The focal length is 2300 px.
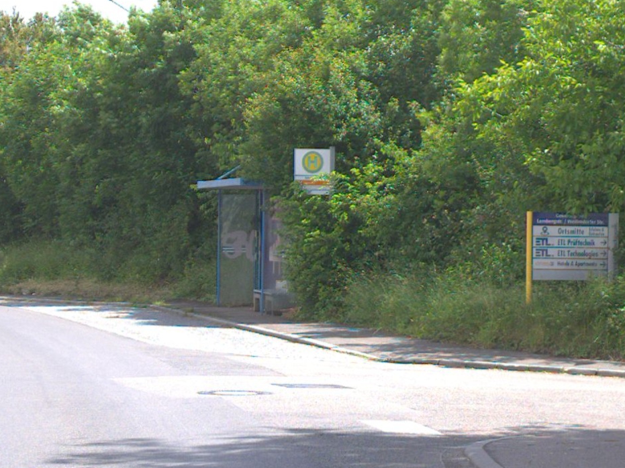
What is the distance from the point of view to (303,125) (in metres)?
46.4

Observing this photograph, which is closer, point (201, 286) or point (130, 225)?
point (201, 286)

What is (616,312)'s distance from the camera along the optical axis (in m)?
34.4

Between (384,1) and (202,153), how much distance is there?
1314 cm

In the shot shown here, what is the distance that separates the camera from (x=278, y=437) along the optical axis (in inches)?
704

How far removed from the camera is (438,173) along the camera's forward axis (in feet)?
143

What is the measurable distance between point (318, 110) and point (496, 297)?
10.1 meters

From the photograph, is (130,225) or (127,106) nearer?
(127,106)

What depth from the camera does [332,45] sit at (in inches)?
1845

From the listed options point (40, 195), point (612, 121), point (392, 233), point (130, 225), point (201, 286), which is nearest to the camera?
point (612, 121)

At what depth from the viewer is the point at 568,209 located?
3799 centimetres

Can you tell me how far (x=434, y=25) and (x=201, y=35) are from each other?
14444mm

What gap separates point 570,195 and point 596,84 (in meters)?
2.09

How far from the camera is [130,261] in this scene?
67828 mm

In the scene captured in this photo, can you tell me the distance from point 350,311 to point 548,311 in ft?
33.2

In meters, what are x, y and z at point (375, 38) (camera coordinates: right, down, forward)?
(1.31, -4.05, 48.04)

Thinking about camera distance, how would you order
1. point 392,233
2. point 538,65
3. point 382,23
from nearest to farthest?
point 538,65 < point 392,233 < point 382,23

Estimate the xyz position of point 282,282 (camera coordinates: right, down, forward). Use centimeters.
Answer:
(-69, 110, 5245)

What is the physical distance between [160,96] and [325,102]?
1661 cm

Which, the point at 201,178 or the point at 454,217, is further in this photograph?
the point at 201,178

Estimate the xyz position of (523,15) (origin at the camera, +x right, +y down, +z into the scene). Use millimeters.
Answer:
(3813, -3935, 41682)

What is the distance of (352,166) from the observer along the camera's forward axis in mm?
46027

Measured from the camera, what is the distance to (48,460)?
52.0 feet
